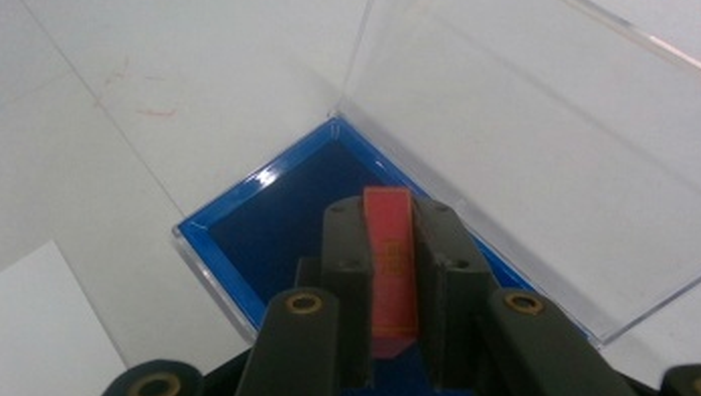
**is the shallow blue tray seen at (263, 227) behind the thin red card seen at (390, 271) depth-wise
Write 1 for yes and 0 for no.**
1

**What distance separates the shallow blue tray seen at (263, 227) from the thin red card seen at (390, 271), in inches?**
They're about 3.3 in apart.

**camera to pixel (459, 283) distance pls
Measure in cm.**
It's 7.6 cm away.

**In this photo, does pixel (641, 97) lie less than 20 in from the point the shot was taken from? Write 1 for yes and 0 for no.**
1

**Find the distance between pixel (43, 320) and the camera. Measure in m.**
0.166 m, roughly.

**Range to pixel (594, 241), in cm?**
Looks like 18.0 cm.

